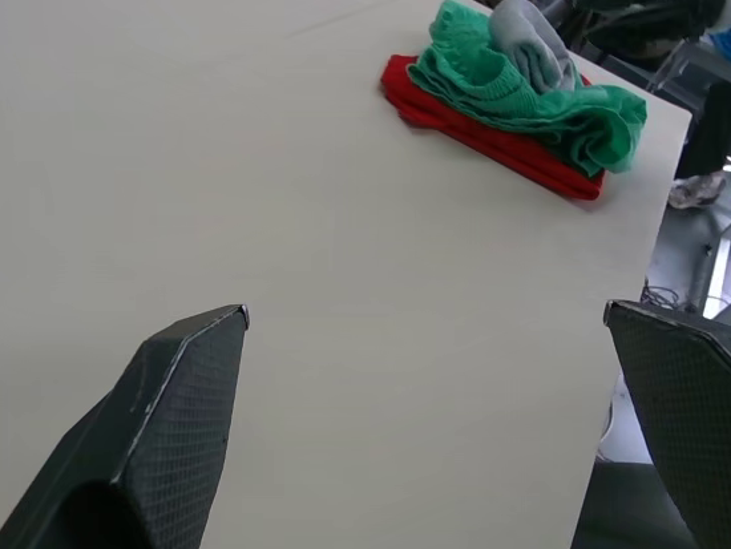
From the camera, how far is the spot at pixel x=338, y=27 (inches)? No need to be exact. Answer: roughly 20 inches
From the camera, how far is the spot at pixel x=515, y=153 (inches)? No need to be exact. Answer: roughly 17 inches
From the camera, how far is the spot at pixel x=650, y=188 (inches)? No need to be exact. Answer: roughly 18 inches
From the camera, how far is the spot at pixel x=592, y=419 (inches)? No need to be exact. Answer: roughly 11 inches
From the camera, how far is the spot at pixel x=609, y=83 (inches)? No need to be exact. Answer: roughly 25 inches
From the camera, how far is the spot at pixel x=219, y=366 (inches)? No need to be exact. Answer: roughly 3 inches
